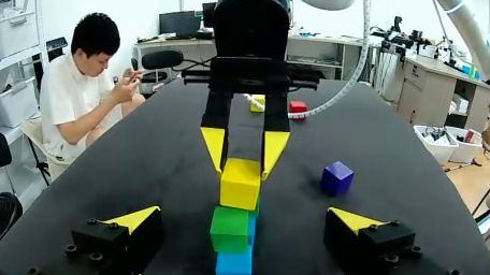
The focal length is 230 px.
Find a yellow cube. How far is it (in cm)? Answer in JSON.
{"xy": [240, 182], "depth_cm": 17.4}
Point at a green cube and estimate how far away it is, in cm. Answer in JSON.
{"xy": [230, 220], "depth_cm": 18.1}
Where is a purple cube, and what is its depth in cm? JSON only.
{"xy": [337, 177], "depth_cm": 26.4}
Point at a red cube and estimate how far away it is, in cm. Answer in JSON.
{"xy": [300, 104], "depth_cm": 47.3}
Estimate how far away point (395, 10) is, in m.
2.233
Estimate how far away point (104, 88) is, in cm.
103.1
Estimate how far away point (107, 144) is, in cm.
39.6
